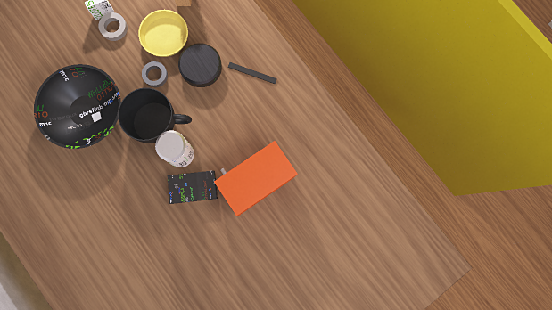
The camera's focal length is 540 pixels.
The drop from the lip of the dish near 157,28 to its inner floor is 2 cm.
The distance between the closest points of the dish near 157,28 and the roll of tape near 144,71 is 1 cm.
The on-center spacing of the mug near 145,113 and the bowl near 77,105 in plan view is 14 cm.
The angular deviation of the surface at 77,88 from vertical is 51°.
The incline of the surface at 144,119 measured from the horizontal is 0°.
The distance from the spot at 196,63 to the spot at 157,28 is 12 cm.
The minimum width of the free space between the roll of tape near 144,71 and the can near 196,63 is 3 cm.
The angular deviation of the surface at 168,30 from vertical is 90°.
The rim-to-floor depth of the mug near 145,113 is 9 cm.
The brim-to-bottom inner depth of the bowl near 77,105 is 5 cm.
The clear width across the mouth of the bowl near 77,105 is 16 cm.
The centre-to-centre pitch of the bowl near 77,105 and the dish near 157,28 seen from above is 22 cm.
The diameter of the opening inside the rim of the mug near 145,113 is 10 cm.
